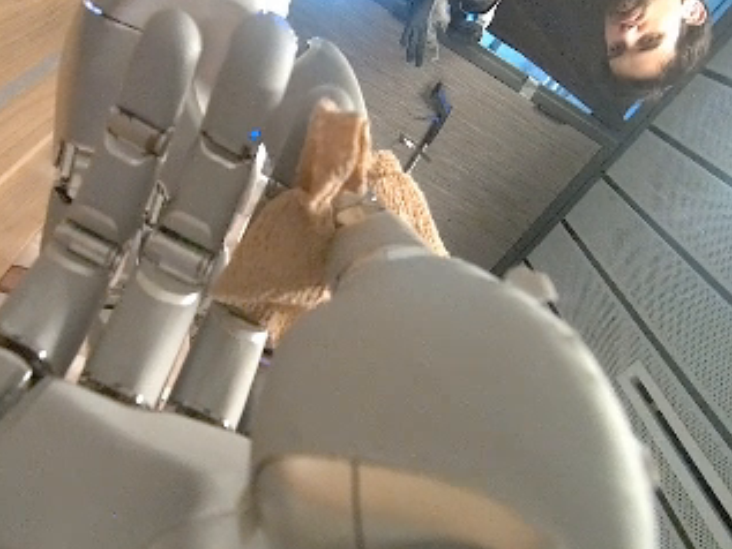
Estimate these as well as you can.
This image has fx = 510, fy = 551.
Camera-to-surface at (680, 492) range (m)? Round it.
Answer:
1.5
distance from the surface at (430, 86) to the surface at (680, 492) (m)? Round it.
Answer:
1.7
How far is the surface at (476, 245) from where the picture was taken (m)? Round it.
Answer:
2.6
Say the depth of the surface at (472, 86). (Unit: m) Round it.
Answer:
2.5
Could you tell me how far apart the surface at (19, 21) and the surface at (716, 201) really are (m)? Round it.
Answer:
2.1
Of the surface at (716, 201) and the surface at (430, 86), which sits deeper in the scene?
Answer:
surface at (430, 86)
What's the depth to the surface at (19, 21) (m)? Round it.
Answer:
0.4
